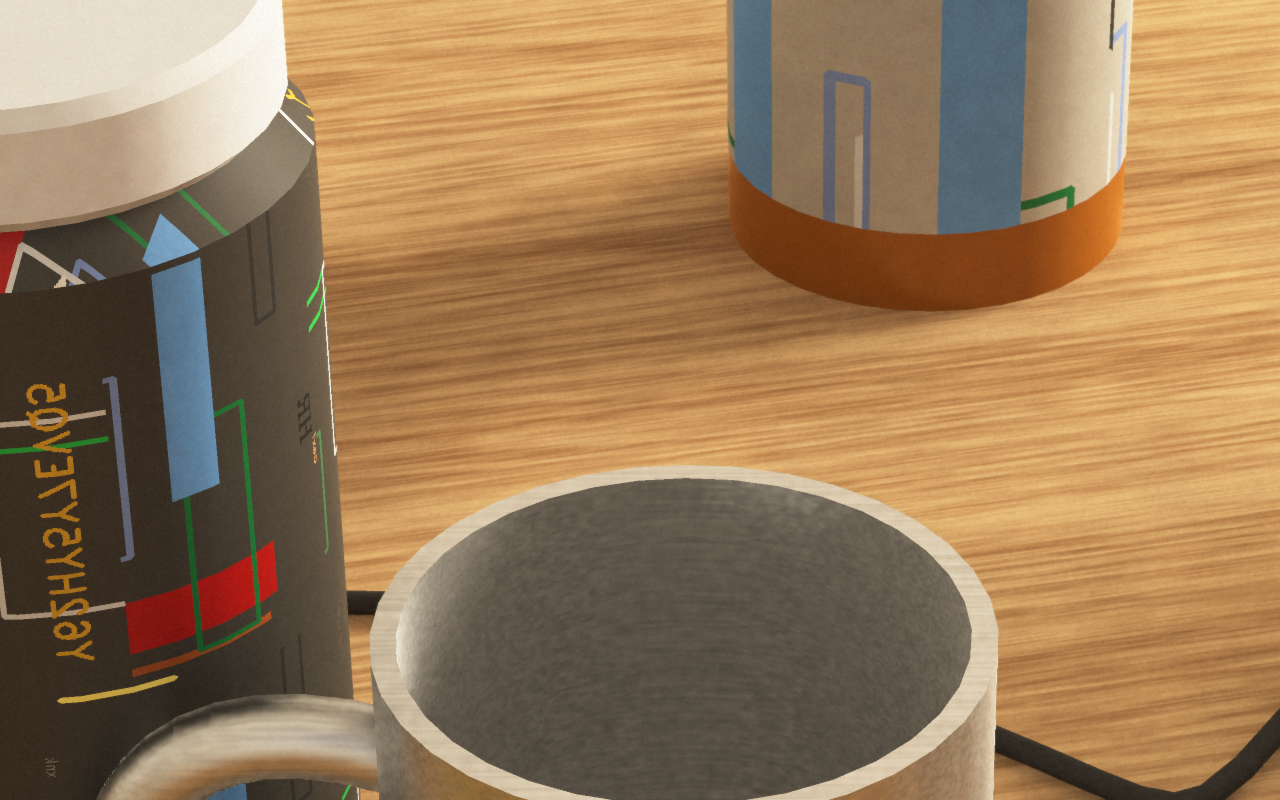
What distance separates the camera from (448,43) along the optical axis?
0.779 meters

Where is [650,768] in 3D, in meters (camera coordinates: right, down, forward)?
(0.001, 0.046, 0.506)

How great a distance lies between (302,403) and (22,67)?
56 mm

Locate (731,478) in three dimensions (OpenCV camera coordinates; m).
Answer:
(0.011, 0.009, 0.484)

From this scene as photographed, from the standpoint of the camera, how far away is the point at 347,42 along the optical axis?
78.0 centimetres

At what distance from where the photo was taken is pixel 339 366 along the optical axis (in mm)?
674

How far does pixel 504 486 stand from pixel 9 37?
0.671ft

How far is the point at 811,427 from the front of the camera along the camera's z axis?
65.4cm

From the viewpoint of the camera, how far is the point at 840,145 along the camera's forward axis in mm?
674

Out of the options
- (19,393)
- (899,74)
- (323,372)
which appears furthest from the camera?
(899,74)

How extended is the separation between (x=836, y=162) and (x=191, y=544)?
234mm

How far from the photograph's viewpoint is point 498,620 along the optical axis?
1.589 feet

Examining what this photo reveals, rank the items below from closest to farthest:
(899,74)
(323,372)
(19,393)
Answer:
(19,393) < (323,372) < (899,74)

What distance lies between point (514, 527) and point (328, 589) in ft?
0.090

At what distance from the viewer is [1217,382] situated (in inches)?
26.15

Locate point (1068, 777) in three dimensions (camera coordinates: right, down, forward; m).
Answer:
(0.061, 0.053, 0.568)

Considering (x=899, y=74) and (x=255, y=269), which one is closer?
(x=255, y=269)

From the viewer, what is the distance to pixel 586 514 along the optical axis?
484 mm

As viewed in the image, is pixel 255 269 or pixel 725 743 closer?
pixel 255 269

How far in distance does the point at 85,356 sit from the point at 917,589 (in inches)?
4.01

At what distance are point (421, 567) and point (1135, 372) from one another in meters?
0.227

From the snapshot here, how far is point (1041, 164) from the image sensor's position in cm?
67.7
